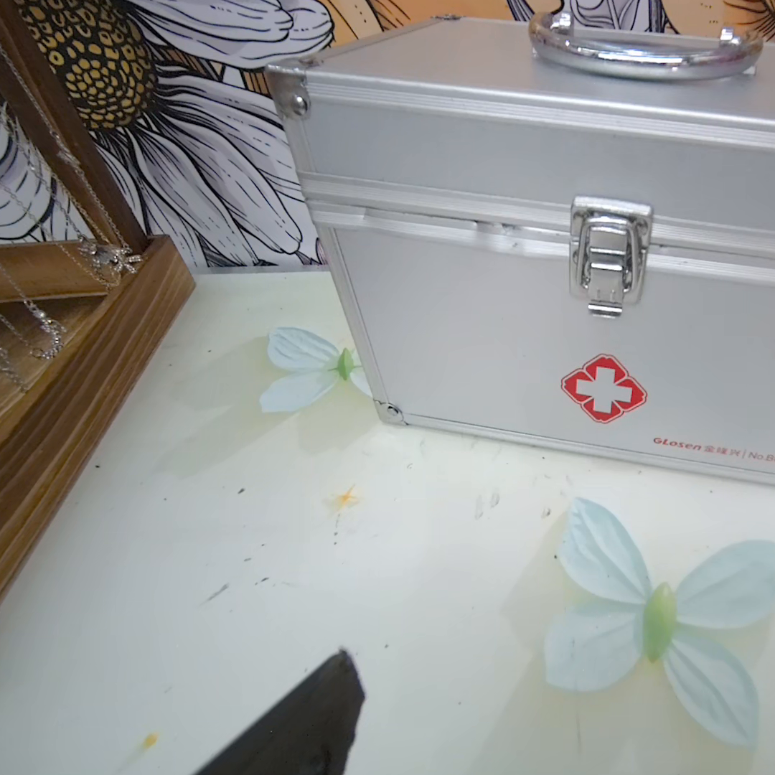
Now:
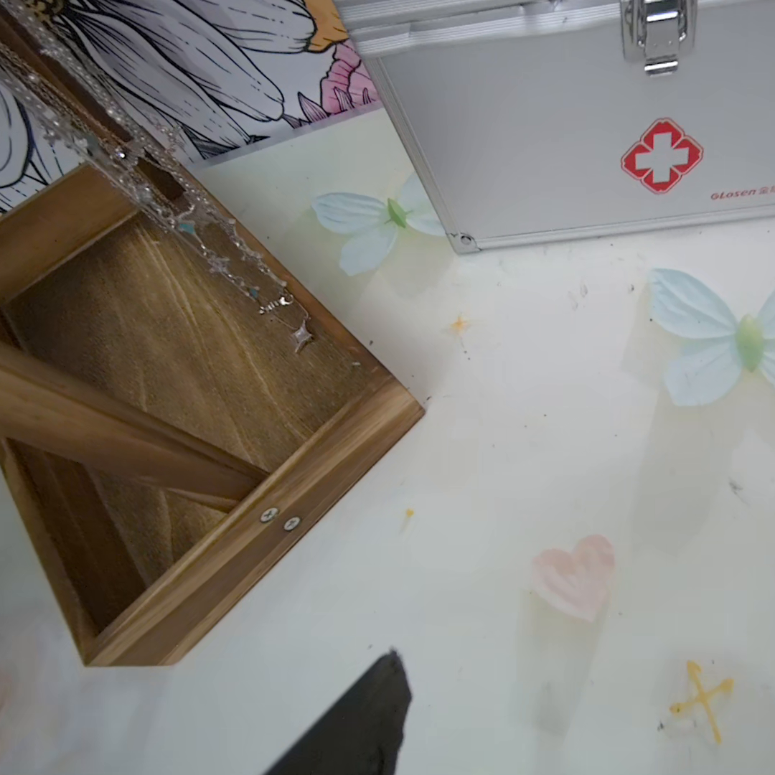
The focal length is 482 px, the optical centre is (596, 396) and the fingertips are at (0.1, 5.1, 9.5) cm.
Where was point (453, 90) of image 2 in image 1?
[403, 273]
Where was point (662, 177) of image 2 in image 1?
[603, 408]
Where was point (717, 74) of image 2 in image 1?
[666, 330]
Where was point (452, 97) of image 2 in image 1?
[401, 278]
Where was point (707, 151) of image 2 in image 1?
[651, 396]
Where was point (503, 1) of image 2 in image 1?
[458, 213]
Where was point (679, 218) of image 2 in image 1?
[618, 451]
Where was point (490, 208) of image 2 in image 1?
[423, 386]
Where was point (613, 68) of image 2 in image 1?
[558, 298]
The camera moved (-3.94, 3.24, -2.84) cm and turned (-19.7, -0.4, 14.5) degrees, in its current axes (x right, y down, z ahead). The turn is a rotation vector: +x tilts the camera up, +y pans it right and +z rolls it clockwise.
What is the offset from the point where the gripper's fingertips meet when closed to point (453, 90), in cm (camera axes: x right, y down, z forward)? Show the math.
Match in image 1: (403, 273)
Lens distortion: small
Corrected for the turn = (403, 273) rotated by (19.7, 0.4, -14.5) degrees = (328, 138)
Parallax in x = 328 - 453 = -125 px
Pixels from centre = 328 - 596 = -268 px
Depth = (focal length × move right - pixels from centre × move ahead) / parallax = (482 × (-3.94) - (-268) × (-2.84)) / (-125) = (-1899.08 - 761.12) / (-125) = -2660.2 / (-125) = 21.3 cm
Right of the camera ≈ -6.3 cm
Down from the camera ≈ -12.6 cm
Offset = (right, down, depth) - fingertips = (-6.3, -12.6, 21.3) - (0.1, 5.1, 9.5) = (-6.4, -17.7, 11.8) cm
Between the fingers? no
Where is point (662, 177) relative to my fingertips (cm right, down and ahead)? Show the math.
Match in image 1: (603, 408)
Lens distortion: small
Corrected for the turn = (603, 408) rotated by (19.7, 0.4, -14.5) degrees = (588, 236)
Parallax in x = 588 - 662 = -74 px
Pixels from centre = 588 - 596 = -8 px
Depth = (focal length × move right - pixels from centre × move ahead) / parallax = (482 × (-3.94) - (-8) × (-2.84)) / (-74) = (-1899.08 - 22.72) / (-74) = -1921.8 / (-74) = 26.0 cm
Right of the camera ≈ 3.6 cm
Down from the camera ≈ -11.0 cm
Offset = (right, down, depth) - fingertips = (3.6, -11.0, 26.0) - (0.1, 5.1, 9.5) = (3.5, -16.1, 16.5) cm
Between the fingers? no
